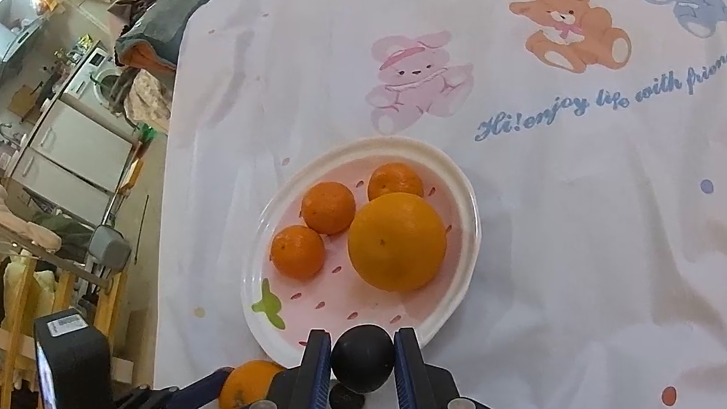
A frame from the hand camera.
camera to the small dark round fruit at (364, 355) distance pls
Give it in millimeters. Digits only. 115
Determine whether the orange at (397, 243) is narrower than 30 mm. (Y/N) N
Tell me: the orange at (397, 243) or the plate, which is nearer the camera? orange
